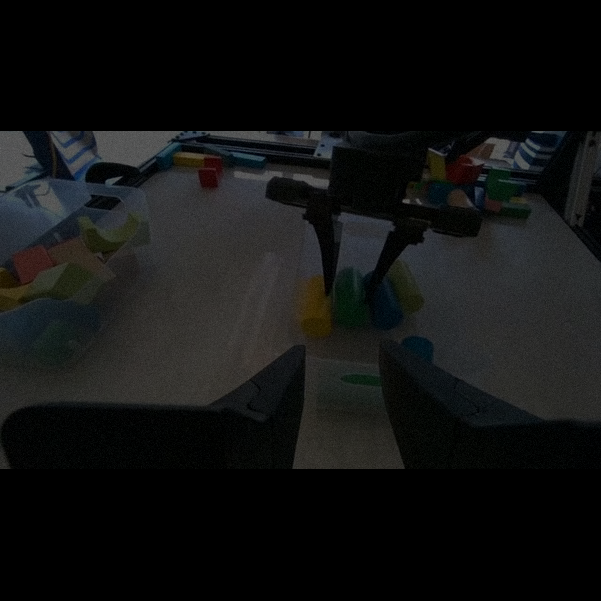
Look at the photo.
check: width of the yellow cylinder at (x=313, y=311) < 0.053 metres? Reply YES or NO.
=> YES
